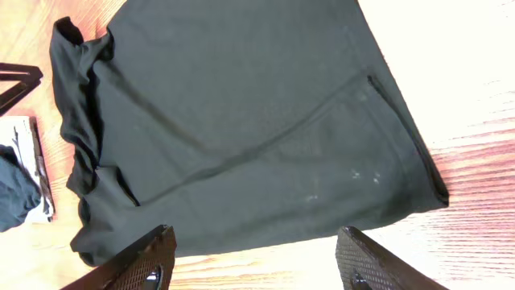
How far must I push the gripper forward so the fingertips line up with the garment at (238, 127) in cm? Approx. 19.7 centimeters.
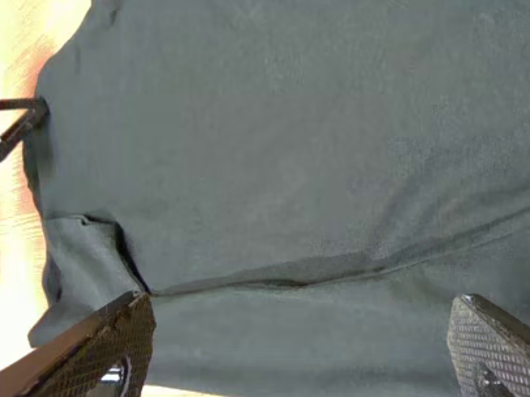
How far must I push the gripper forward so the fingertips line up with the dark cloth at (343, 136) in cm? Approx. 18.0 centimeters.
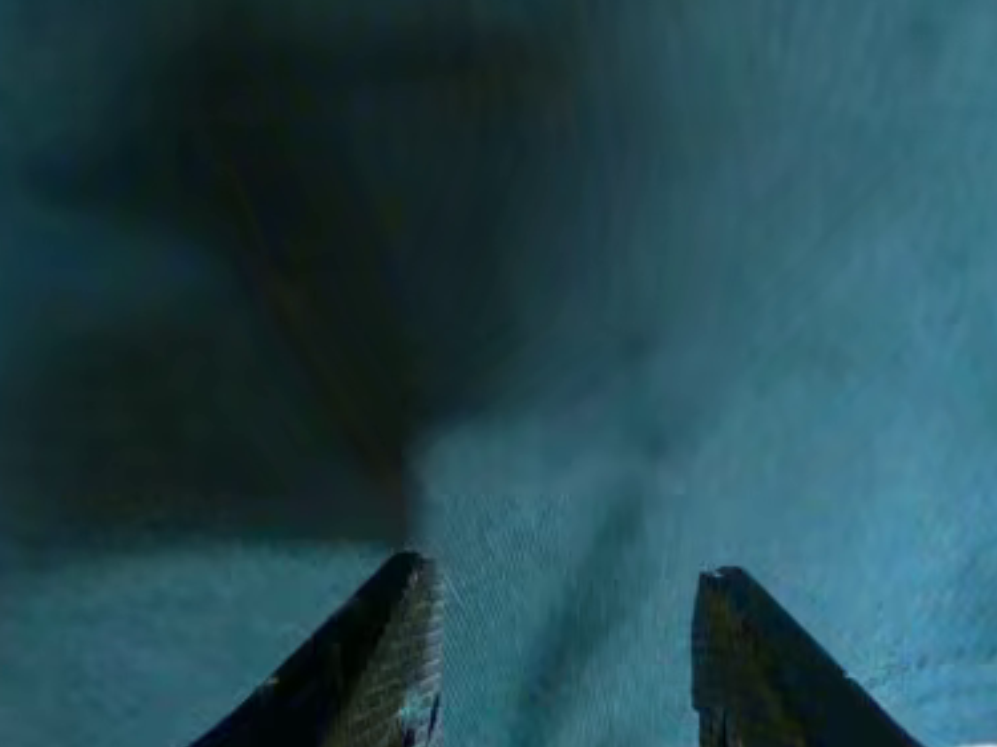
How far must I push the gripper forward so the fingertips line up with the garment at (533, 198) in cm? Approx. 2.5 centimeters.
